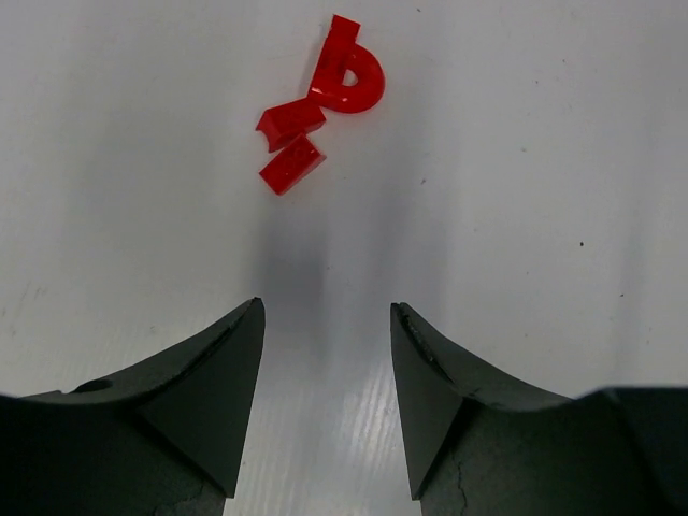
What's the distance from my viewpoint to the surface at column 674, row 384?
A: 0.422m B: 0.097m C: 0.159m D: 0.259m
D
How far back from the lens is the surface at column 599, row 22?
A: 0.131m B: 0.064m C: 0.272m D: 0.561m
C
I'm trying to figure out if the surface at column 26, row 342 or the surface at column 529, row 148 is closer to the camera. Which?
A: the surface at column 26, row 342 B: the surface at column 529, row 148
A
Depth of the surface at column 178, row 373 from the viewer?
A: 0.165m B: 0.327m C: 0.083m
C
For the log: distance between the surface at column 178, row 373 and the surface at column 674, row 384?
A: 0.536m B: 0.302m
B
Need depth of the surface at column 229, row 476 from the camera.
A: 0.113m B: 0.163m C: 0.235m D: 0.078m
A
